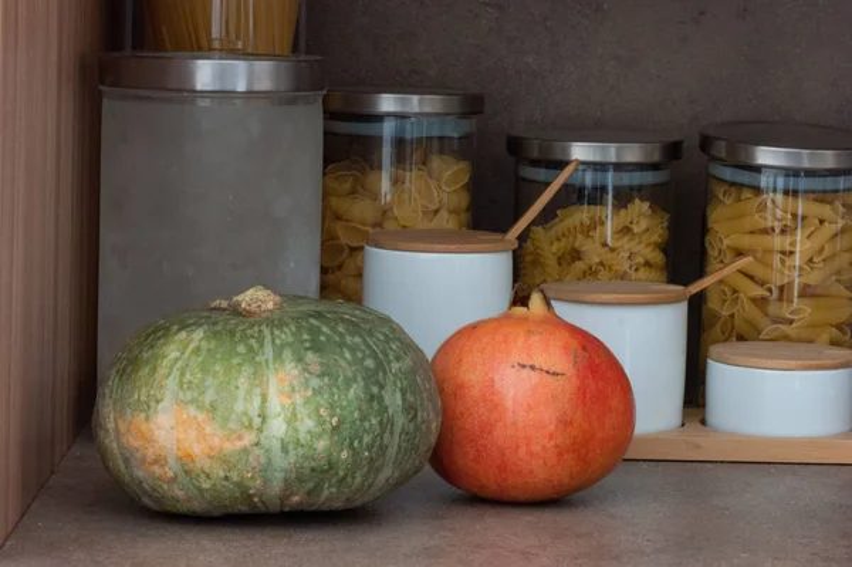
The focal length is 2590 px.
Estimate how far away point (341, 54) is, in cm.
167.5
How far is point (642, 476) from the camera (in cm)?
139.7
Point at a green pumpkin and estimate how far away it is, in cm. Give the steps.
Position in the image: (266, 407)
Endpoints: (93, 421), (439, 398)
Apparent size = sqrt((439 - 93)**2 + (421 - 398)**2) = 347 px
Actual size ~ 16.6 cm
Depth = focal length * actual size / apparent size = 2590 * 16.6 / 347 = 123.9 cm
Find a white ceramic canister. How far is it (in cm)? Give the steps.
Position in the image: (438, 279)
Endpoints: (364, 282), (511, 277)
Apparent size = sqrt((511 - 364)**2 + (282 - 277)**2) = 147 px
Actual size ~ 8.2 cm
Depth = focal length * actual size / apparent size = 2590 * 8.2 / 147 = 144.5 cm
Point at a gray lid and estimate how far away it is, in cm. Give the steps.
Position in the image: (213, 71)
Endpoints: (100, 71), (324, 74)
Apparent size = sqrt((324 - 100)**2 + (74 - 71)**2) = 224 px
Actual size ~ 12.2 cm
Depth = focal length * actual size / apparent size = 2590 * 12.2 / 224 = 141.1 cm
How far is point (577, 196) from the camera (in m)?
1.56
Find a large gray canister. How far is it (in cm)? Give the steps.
Position in the image: (206, 184)
Endpoints: (101, 377), (257, 58)
Apparent size = sqrt((257 - 101)**2 + (377 - 58)**2) = 355 px
Actual size ~ 19.7 cm
Depth = focal length * actual size / apparent size = 2590 * 19.7 / 355 = 143.7 cm
